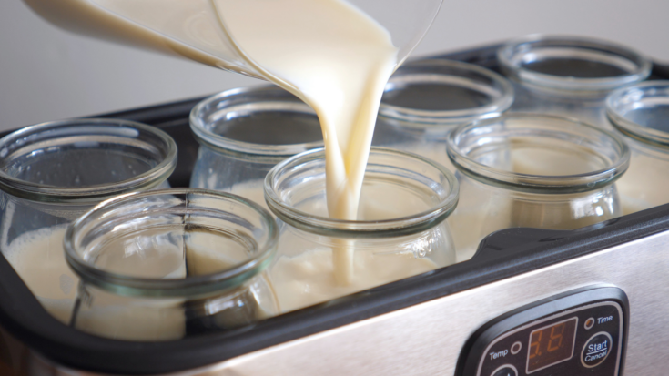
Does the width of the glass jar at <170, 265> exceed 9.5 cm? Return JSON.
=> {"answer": false}
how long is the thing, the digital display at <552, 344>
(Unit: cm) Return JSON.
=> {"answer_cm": 2.5}
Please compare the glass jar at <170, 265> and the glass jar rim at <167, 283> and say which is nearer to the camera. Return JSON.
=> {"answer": "glass jar rim"}
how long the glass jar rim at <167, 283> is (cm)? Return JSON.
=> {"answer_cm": 6.4}
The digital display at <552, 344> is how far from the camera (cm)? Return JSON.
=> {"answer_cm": 34.1}
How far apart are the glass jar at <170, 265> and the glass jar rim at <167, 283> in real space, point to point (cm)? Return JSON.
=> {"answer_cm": 5.3}
